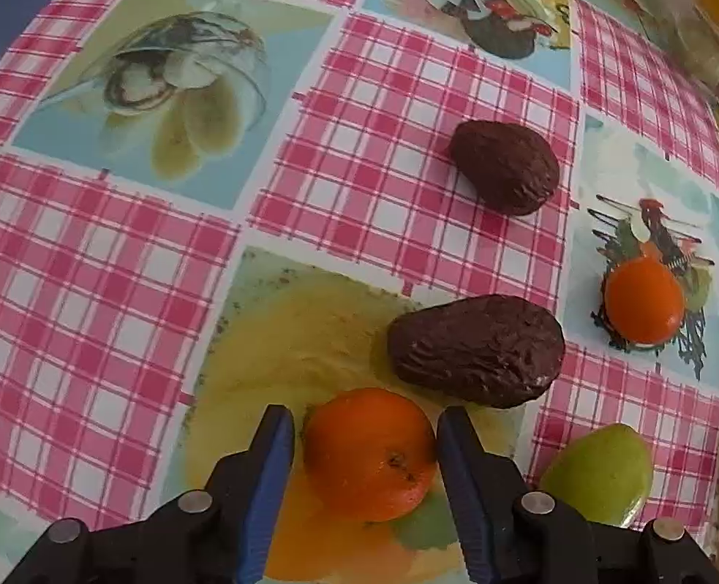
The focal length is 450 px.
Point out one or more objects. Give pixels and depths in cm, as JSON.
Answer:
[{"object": "orange", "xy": [370, 454], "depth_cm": 11.2}, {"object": "tablecloth", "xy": [76, 297], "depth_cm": 13.8}]

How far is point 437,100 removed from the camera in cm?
18.5

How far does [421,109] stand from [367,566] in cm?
18.1

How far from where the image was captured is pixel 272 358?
0.478 feet

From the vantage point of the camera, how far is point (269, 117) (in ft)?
0.555

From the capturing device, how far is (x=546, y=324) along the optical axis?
13.5 cm

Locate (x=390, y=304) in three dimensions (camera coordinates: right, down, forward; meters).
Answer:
(0.011, 0.004, 0.157)

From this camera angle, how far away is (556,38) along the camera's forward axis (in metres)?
0.212

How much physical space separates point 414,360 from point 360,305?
31 mm

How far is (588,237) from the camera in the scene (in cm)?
18.1

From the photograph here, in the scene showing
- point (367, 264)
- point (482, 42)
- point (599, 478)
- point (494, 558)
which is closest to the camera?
point (494, 558)

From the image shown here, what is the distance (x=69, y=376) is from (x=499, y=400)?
145 mm

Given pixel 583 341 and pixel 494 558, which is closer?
pixel 494 558

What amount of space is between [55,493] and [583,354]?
0.207 meters

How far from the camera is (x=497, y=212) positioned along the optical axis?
6.91 inches

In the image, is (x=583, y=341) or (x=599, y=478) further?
(x=583, y=341)

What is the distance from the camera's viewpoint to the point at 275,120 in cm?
16.9

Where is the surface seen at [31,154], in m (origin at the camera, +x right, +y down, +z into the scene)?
(-0.140, -0.059, 0.148)
